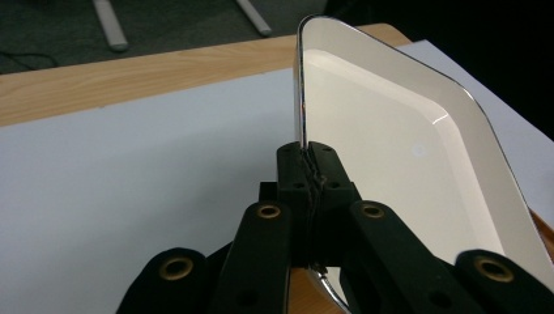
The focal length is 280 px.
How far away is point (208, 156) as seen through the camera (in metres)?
0.288

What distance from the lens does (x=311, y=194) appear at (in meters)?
0.083

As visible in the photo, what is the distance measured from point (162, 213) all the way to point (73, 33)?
135.8cm

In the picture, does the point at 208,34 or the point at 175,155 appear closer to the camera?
the point at 175,155

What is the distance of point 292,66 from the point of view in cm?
44.4

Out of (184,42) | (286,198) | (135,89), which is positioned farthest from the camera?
(184,42)

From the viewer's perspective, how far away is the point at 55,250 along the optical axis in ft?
0.682

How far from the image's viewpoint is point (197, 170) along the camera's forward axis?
0.276m

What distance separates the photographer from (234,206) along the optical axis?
0.264 meters

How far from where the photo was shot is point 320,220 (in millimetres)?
79

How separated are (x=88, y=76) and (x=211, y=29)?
4.118 ft

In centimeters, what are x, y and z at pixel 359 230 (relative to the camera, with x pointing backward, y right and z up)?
(-6.6, 1.9, -1.7)

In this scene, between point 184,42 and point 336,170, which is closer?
point 336,170

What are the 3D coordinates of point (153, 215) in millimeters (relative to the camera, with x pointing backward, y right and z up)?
(-240, -105, -49)

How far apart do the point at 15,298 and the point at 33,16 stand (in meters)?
1.500

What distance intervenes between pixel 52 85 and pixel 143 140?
0.138m

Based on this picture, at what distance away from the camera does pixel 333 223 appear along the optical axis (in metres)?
0.079
